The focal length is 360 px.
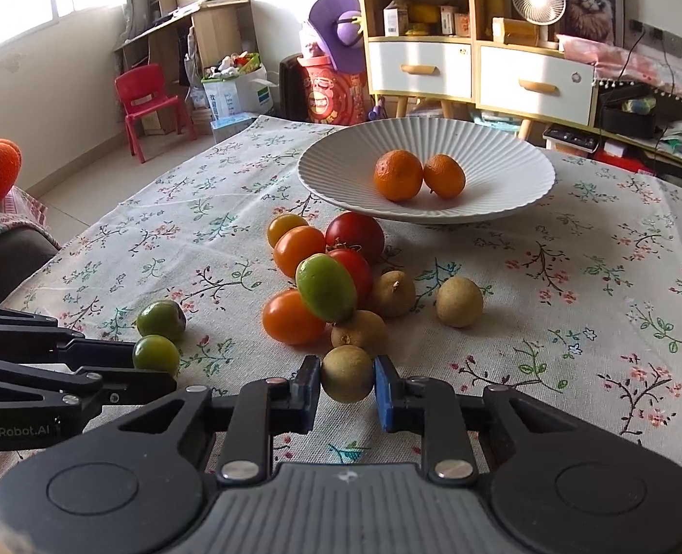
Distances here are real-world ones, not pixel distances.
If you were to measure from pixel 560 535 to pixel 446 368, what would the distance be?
0.466 feet

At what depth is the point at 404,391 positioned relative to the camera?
3.88 inches

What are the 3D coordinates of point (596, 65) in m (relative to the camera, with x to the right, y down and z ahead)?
(0.726, -0.607, 0.705)

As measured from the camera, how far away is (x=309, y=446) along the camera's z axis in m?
0.152

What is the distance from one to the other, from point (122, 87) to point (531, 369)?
85.74 inches

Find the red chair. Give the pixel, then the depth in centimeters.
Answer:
[148, 101], 169.9 centimeters

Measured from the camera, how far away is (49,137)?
1.588m

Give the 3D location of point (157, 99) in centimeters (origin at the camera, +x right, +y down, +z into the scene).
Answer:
(-104.8, -101.2, 169.0)

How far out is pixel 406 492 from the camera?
5.0 cm

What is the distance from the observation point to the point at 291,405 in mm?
94

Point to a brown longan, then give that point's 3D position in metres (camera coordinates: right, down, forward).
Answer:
[347,373], at (0.002, 0.035, 0.128)

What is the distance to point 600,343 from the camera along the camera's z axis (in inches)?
6.48

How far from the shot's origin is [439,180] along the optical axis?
0.272 metres

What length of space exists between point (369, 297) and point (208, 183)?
276 mm

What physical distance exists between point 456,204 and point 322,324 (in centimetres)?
15.4

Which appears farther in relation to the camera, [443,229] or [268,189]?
[268,189]

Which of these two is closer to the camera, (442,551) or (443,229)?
(442,551)

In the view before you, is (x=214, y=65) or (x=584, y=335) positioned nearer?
(x=584, y=335)

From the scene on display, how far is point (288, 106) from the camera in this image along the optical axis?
4.517ft
